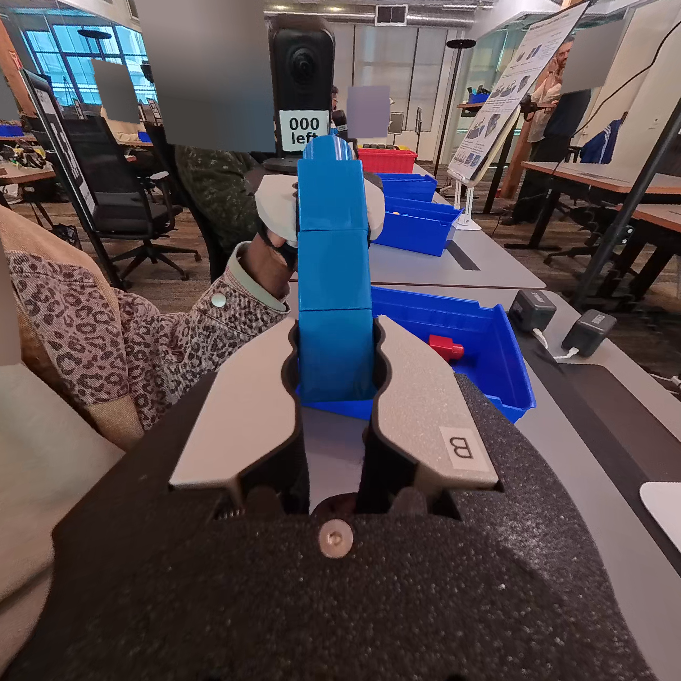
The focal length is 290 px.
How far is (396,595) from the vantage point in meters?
0.044

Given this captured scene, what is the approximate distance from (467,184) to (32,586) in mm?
1231

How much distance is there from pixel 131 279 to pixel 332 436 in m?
2.483

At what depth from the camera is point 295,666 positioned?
0.124ft

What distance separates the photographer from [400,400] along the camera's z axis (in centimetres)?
8.3

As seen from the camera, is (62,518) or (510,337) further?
(510,337)

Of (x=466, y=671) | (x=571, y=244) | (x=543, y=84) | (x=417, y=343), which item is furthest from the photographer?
(x=543, y=84)

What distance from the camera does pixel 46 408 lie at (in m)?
0.242

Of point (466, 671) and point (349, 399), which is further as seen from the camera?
point (349, 399)

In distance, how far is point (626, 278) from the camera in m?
2.267

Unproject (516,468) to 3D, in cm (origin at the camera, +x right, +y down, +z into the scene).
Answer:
(4.0, 2.9, 6.6)

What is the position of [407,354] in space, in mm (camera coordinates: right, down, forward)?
(24, 5, 102)

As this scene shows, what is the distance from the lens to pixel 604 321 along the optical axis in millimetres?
506

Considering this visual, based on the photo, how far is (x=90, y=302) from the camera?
0.927 feet

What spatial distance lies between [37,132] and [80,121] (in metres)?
0.232

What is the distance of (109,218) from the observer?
6.276ft

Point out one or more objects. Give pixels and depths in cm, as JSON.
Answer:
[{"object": "loose red block", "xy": [445, 346], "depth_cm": 47.9}, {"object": "blue tower", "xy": [334, 270], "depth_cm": 11.9}]

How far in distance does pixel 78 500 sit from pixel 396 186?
1.434 metres
